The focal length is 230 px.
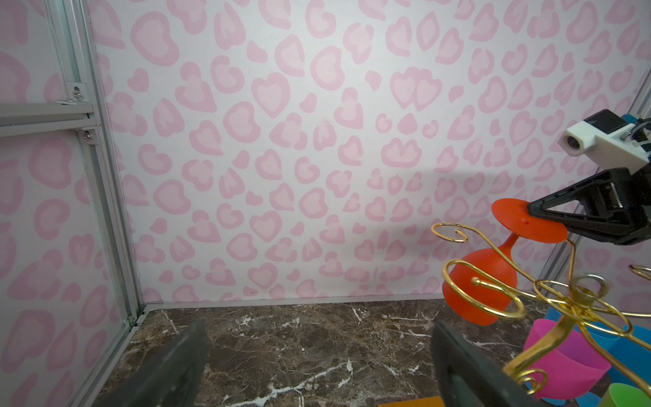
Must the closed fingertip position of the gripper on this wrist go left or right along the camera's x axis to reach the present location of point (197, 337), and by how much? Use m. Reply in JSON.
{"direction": "left", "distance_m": 0.045}

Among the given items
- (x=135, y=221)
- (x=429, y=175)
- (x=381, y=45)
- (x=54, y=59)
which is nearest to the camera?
(x=54, y=59)

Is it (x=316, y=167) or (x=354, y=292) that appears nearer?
(x=316, y=167)

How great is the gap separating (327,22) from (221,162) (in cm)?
32.2

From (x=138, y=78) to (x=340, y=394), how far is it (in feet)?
2.07

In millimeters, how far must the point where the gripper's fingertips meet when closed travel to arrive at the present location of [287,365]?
425

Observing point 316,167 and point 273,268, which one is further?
point 273,268

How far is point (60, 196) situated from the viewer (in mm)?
358

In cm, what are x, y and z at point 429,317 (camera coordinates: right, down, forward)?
(29.0, 27.5, 58.5)

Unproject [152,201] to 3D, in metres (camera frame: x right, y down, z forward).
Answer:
(-0.340, -0.003, 0.471)

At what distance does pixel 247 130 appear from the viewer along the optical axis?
45.7 centimetres

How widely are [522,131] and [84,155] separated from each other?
36.56 inches

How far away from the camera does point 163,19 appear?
1.232 ft

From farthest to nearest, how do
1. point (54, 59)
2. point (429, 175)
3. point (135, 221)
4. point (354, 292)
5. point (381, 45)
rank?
1. point (354, 292)
2. point (429, 175)
3. point (135, 221)
4. point (381, 45)
5. point (54, 59)

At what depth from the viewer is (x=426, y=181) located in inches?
22.31

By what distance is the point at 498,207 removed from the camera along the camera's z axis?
1.014 ft

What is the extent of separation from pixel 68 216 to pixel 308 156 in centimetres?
42.6

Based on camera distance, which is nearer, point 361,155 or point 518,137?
point 361,155

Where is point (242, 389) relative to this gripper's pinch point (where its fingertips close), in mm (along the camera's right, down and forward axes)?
(-128, 250, 301)

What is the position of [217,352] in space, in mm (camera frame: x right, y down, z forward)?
(-194, 273, 447)

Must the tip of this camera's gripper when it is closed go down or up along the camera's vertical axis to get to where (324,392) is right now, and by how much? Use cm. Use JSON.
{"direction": "down", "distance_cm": 26.3}

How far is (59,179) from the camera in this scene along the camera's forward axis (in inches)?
13.97

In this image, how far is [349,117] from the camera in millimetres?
485

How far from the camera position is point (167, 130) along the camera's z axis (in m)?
0.43

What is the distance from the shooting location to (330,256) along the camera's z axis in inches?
23.27

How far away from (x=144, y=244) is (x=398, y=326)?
2.003 ft

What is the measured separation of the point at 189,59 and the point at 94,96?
0.16 metres
